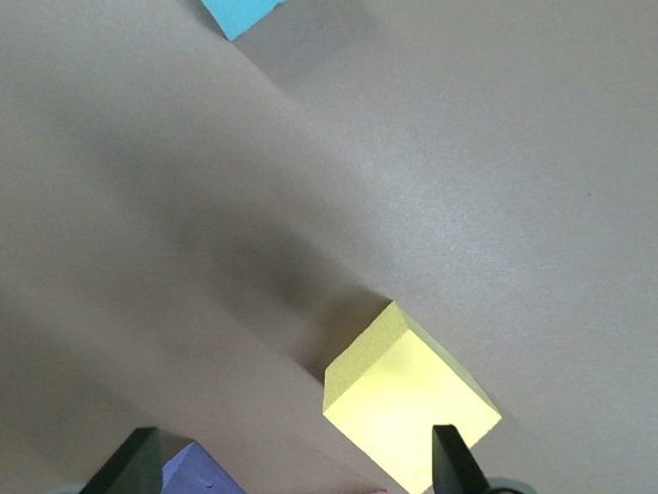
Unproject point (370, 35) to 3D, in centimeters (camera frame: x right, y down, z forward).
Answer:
(2.2, -11.4, 25.1)

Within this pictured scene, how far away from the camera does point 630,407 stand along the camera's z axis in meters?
0.270

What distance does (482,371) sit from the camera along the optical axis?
0.270m

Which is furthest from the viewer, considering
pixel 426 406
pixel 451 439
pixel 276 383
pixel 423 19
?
pixel 276 383

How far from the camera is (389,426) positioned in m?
0.213

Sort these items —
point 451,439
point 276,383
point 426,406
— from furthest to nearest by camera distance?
point 276,383
point 426,406
point 451,439

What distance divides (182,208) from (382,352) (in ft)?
0.455

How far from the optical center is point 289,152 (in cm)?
25.8

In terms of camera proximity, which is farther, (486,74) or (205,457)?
(205,457)

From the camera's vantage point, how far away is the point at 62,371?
0.275 m

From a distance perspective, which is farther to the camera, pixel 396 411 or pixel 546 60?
pixel 546 60

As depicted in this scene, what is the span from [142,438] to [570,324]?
23.7 cm

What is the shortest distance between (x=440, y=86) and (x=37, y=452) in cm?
32.7

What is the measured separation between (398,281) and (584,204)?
113 millimetres

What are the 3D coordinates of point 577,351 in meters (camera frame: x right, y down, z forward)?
(0.146, 0.062, 0.267)

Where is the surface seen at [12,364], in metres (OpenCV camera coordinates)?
(-0.193, 0.072, 0.275)

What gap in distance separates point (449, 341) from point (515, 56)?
0.530 ft

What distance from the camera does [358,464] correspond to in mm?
278

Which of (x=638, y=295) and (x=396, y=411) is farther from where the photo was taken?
(x=638, y=295)

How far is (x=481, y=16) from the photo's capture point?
0.817ft

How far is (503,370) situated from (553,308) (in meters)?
0.046

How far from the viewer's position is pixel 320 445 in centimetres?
27.7

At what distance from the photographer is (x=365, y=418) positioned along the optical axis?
0.213 m
